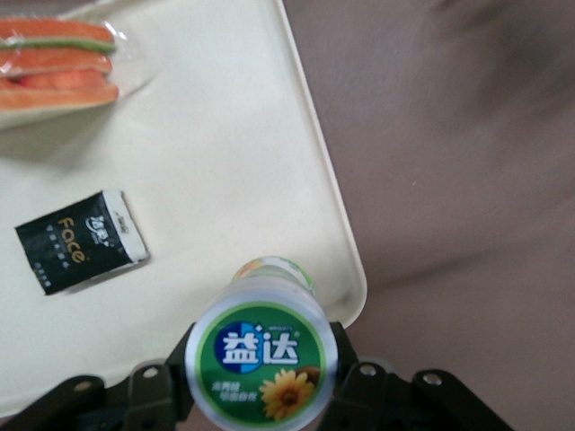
Input: I'd like the distance from the camera to the spot at pixel (x=326, y=216). Report lengths in mm.
Output: 245 mm.
Input: Find the sachet and give the pixel. Write "not visible" for anything that's not in the picture.
Output: (x=81, y=241)
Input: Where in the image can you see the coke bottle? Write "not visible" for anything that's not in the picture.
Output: not visible
